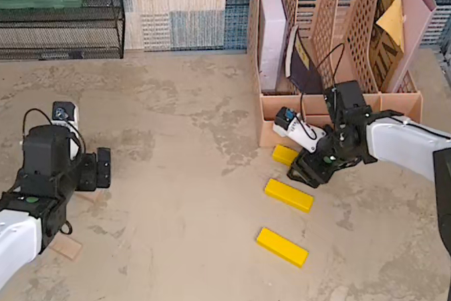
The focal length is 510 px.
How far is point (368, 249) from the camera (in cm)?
92.1
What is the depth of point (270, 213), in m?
0.968
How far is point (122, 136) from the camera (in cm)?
108.2
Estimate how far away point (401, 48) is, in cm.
94.0
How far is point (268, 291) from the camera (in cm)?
87.6
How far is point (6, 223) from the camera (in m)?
0.601
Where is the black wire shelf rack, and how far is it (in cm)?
(95, 29), 121.2 cm
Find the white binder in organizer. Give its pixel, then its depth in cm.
(273, 14), 100.7 cm
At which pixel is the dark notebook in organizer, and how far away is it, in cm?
(306, 73), 109.9 cm
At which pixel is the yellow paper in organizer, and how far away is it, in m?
(391, 20), 0.923 m
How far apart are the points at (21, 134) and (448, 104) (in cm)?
92.8
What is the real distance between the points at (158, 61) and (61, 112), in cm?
47.7
